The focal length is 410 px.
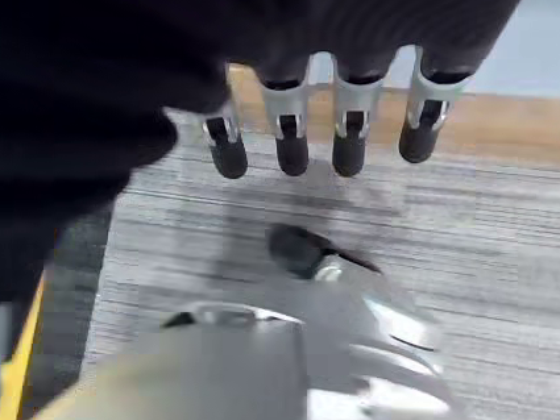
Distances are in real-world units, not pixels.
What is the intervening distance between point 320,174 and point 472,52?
52.2 centimetres

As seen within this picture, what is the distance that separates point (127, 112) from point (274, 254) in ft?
1.823

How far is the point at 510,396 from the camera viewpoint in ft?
1.863

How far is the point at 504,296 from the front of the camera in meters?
0.589

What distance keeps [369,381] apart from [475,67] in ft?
0.449

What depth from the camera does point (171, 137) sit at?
0.082 meters

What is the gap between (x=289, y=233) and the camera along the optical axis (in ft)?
2.010

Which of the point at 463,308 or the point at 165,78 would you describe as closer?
the point at 165,78

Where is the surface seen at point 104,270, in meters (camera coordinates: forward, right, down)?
(0.632, -0.265, 0.092)

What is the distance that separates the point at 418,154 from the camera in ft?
0.601

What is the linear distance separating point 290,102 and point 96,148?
11.9 cm

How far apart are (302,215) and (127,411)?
1.673 ft

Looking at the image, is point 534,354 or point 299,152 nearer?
point 299,152

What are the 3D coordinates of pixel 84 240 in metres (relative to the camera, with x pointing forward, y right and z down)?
(0.614, -0.285, 0.045)

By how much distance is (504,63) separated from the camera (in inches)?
13.72

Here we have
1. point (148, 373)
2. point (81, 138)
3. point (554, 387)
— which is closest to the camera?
point (81, 138)

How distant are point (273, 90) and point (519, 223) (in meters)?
0.566

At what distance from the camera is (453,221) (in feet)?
2.001

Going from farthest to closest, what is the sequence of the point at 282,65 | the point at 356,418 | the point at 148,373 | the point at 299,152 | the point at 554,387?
1. the point at 554,387
2. the point at 299,152
3. the point at 356,418
4. the point at 148,373
5. the point at 282,65

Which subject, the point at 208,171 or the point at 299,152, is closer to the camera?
the point at 299,152

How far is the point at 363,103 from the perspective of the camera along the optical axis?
0.554 feet

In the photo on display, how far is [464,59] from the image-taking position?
105 millimetres

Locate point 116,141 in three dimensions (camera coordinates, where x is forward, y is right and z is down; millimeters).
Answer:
(68, -26, -11)
